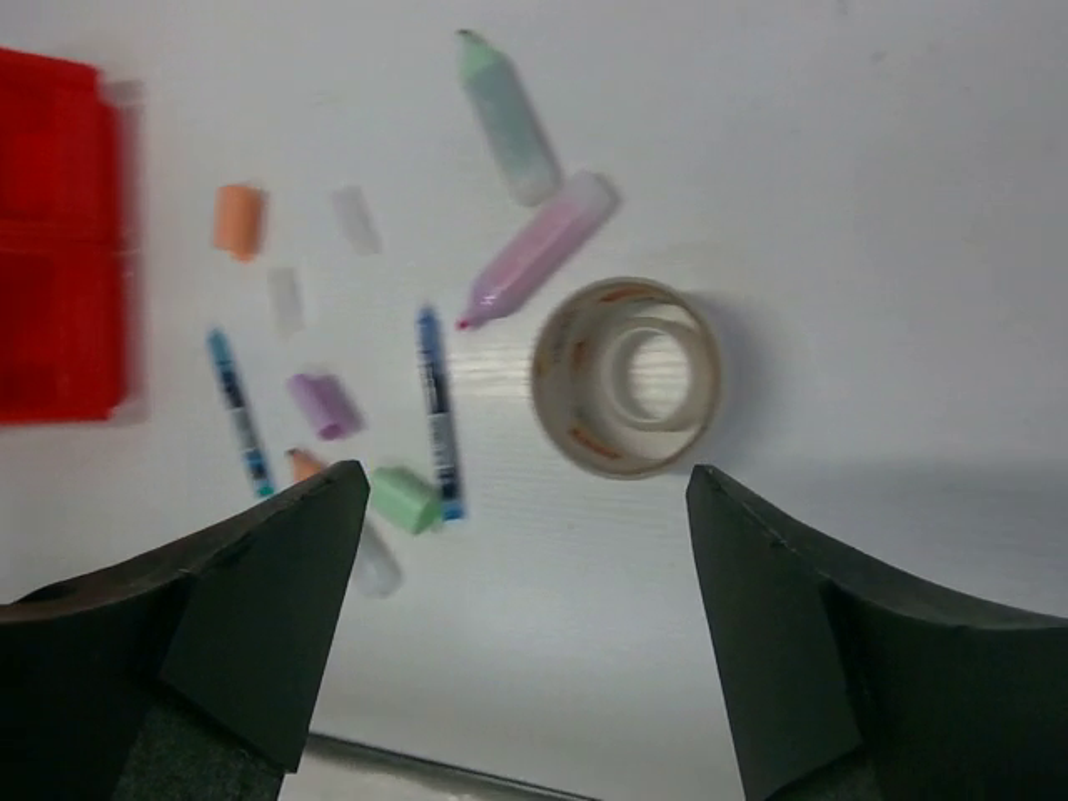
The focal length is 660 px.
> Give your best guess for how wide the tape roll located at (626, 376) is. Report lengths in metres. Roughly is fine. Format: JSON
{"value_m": 0.08}
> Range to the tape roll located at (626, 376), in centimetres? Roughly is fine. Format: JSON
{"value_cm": 32}
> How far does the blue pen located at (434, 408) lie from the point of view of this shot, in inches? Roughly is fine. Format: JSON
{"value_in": 14}
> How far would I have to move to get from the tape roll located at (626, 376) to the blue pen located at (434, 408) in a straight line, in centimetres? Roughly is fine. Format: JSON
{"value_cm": 11}
